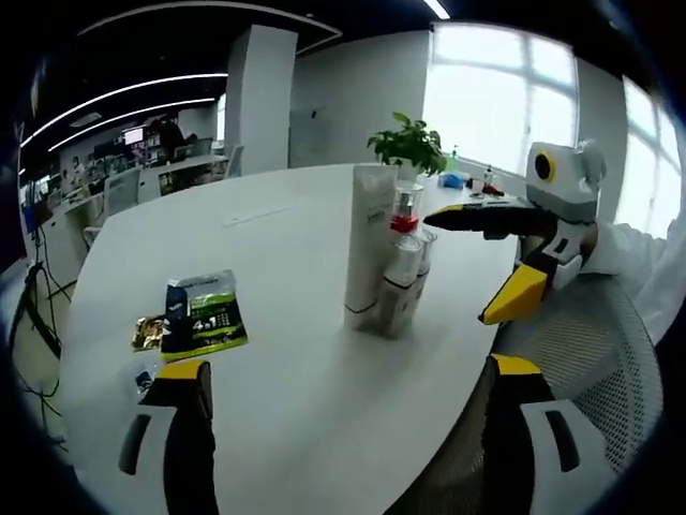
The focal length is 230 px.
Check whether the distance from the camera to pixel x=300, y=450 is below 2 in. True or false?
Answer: false
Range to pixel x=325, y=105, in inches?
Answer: 114
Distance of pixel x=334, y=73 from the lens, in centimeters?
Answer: 259
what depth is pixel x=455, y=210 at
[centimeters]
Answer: 22
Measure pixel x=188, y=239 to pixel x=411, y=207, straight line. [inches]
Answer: 19
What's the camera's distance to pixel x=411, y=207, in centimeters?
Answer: 23
